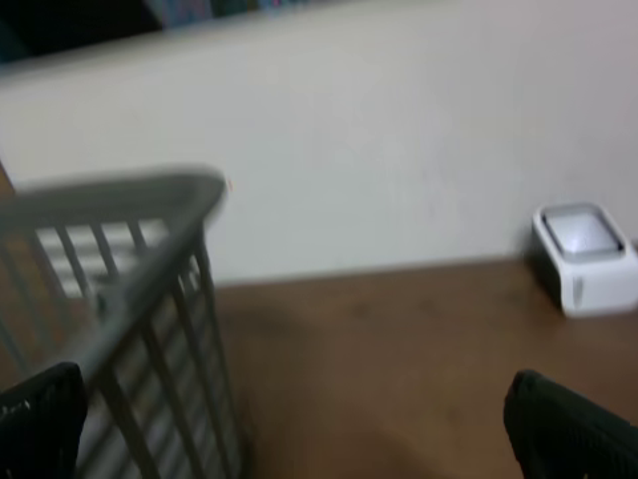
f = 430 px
Input: Left/right offset of the grey basket seen at (25, 281) with respect to the end effector? (in millimetres) Answer in JSON. Positive means right.
Output: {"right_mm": -246}
Input: What's the along-axis gap between the gripper tips and the grey basket seen at (25, 281)? (in millimetres) Answer in JSON.
Output: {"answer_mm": 267}
